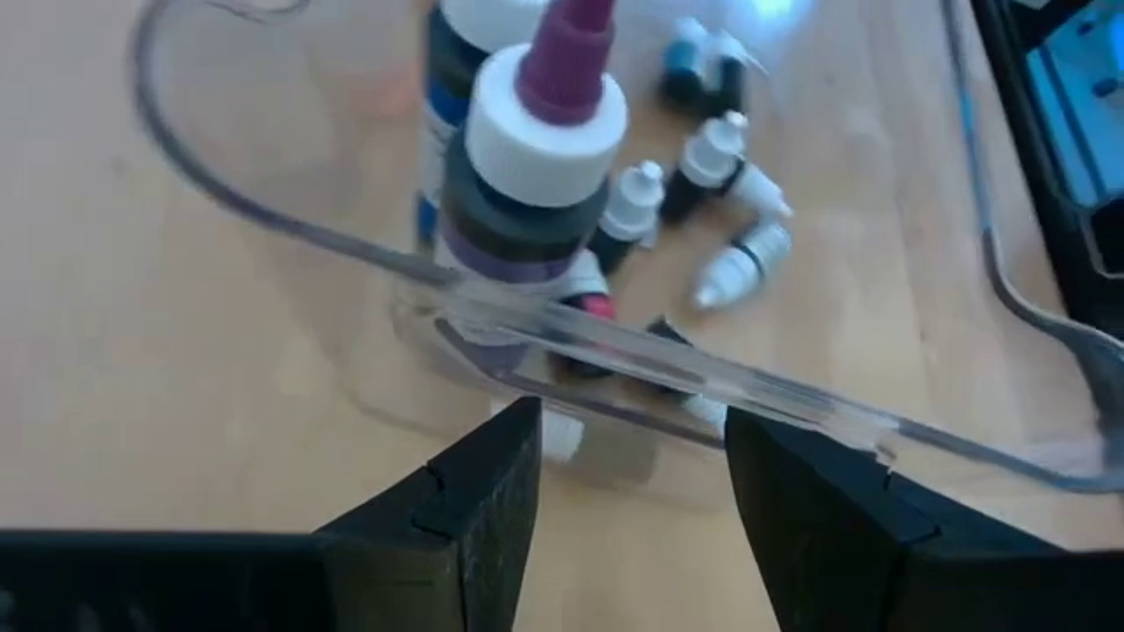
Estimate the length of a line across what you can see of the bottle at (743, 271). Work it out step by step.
True size ≈ 2.0 cm
Edge pixels: (724, 252), (759, 287)
Size in the image = √((759 - 724)² + (287 - 252)²) = 49 px
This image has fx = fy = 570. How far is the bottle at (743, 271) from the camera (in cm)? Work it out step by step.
Distance from the camera = focal length × true size / size in the image = 570 × 2.0 / 49 = 23.3 cm
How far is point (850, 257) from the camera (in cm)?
25.6
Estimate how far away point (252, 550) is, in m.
0.036
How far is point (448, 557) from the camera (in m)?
0.057
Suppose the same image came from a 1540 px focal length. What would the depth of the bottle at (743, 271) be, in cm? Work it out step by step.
Distance from the camera = focal length × true size / size in the image = 1540 × 2.0 / 49 = 62.9 cm
